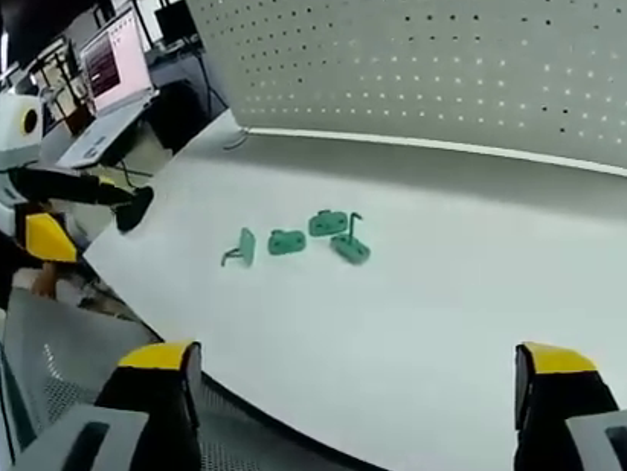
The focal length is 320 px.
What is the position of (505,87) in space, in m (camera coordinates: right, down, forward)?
(0.210, -0.160, 0.282)

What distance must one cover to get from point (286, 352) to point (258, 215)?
0.648ft

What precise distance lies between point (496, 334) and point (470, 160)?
232 millimetres

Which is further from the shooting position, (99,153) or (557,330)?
(99,153)

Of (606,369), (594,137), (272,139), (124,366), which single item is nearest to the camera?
(124,366)

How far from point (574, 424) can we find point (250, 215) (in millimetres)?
409

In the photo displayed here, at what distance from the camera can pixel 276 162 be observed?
1.619ft

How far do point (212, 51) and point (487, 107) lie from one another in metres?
0.45

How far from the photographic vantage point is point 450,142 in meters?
0.38

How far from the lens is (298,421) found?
0.23 meters

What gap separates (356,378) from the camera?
243mm

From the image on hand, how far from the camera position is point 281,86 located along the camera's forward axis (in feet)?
1.51

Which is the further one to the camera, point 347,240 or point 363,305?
point 347,240

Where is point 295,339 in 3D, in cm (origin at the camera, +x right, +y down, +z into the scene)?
(-1.8, 9.5, 28.4)

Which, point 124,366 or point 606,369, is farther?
point 606,369

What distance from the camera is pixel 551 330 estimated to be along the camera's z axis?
204mm

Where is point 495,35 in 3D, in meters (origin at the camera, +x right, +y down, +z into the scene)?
(0.182, -0.202, 0.244)

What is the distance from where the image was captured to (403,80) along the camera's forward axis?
1.143 ft

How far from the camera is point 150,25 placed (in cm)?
398.4

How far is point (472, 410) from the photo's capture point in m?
0.19

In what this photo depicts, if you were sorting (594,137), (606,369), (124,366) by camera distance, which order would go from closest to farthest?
(124,366) → (606,369) → (594,137)

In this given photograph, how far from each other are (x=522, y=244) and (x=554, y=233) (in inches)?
1.57

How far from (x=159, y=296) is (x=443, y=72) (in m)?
0.44
